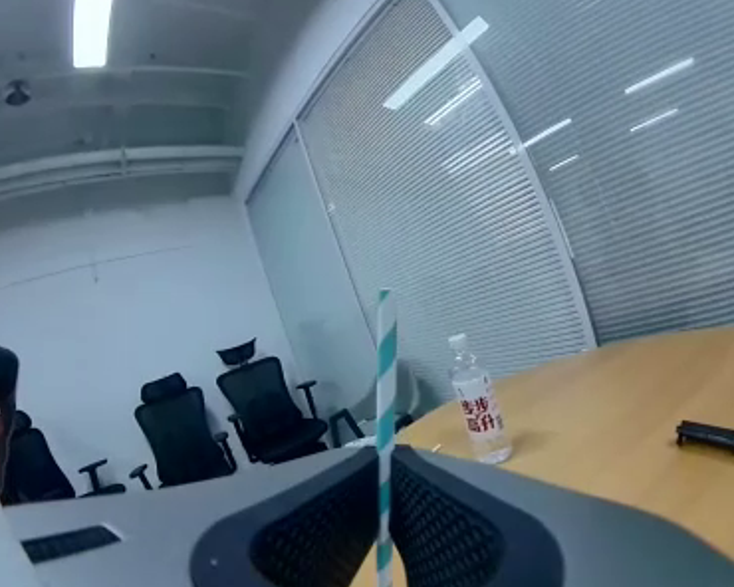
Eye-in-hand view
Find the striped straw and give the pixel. (387, 397)
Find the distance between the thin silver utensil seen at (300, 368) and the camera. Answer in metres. not visible
